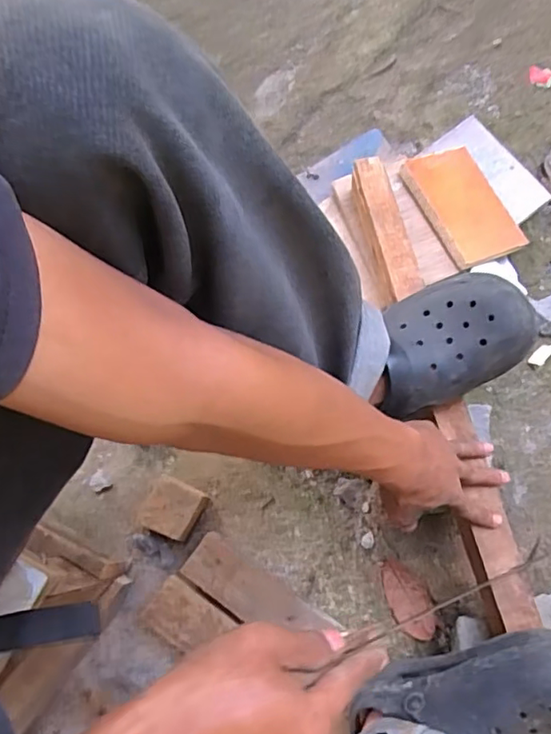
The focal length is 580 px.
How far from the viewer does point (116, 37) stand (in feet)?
0.76

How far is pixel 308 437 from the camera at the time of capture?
1.097 feet

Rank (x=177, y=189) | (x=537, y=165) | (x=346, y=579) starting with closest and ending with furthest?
(x=177, y=189) < (x=346, y=579) < (x=537, y=165)

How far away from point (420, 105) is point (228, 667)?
0.84 meters

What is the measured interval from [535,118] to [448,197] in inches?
9.13

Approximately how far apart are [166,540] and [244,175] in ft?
1.78

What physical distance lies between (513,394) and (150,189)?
626 millimetres

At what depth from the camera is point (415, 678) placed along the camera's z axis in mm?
566

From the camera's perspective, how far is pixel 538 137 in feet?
2.77

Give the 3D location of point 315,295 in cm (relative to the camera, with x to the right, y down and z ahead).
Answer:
(3.2, -5.4, 44.3)

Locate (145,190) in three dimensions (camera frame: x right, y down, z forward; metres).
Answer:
(-0.053, -0.073, 0.249)

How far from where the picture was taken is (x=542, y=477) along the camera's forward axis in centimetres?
71.7

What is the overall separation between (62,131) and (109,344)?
0.08 m

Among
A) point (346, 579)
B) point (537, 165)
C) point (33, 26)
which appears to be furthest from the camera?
point (537, 165)

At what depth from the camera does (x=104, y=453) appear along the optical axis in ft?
2.58

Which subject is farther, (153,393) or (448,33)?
(448,33)

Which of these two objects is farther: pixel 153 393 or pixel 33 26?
pixel 153 393

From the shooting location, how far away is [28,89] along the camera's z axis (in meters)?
0.22

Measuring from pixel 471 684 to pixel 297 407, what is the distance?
0.37 metres

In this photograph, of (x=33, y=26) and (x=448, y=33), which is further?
(x=448, y=33)

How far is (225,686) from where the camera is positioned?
28.8 cm

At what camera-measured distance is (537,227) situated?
2.630 feet

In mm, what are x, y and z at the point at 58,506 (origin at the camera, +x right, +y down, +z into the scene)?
(-275, 180, 769)
